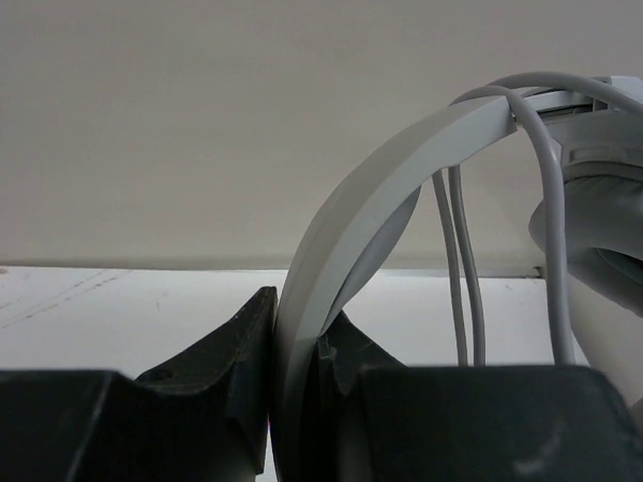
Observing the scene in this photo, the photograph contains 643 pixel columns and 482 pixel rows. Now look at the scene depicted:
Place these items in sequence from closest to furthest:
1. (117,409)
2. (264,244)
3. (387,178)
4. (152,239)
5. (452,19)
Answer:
(117,409)
(387,178)
(452,19)
(152,239)
(264,244)

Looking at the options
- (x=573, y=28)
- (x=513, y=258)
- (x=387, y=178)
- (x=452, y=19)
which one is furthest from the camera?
(x=513, y=258)

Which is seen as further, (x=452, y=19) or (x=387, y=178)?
(x=452, y=19)

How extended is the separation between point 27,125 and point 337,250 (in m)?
0.499

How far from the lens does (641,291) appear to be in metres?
0.147

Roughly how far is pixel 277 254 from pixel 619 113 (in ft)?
2.086

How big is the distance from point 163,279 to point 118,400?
0.689 m

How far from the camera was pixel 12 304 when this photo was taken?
587mm

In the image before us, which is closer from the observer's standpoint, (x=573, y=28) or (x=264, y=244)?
(x=573, y=28)

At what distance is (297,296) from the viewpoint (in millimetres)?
98

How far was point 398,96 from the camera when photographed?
0.509m

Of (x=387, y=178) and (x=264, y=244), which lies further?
(x=264, y=244)

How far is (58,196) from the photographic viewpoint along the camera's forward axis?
1.760 feet

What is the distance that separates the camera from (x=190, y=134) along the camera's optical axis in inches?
19.61

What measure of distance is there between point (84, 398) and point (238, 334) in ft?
0.218

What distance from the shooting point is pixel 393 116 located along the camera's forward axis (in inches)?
20.96

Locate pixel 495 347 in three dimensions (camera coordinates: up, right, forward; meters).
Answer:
(-0.200, 0.327, 0.780)

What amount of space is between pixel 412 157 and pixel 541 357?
84.3cm

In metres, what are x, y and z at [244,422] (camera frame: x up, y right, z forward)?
(-0.031, -0.013, 0.070)

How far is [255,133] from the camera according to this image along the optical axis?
1.690 feet

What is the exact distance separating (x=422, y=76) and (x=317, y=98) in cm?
12.6

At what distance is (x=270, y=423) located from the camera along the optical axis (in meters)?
0.104

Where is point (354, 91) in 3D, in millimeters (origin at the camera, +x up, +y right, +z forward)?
(174, 38, 492)
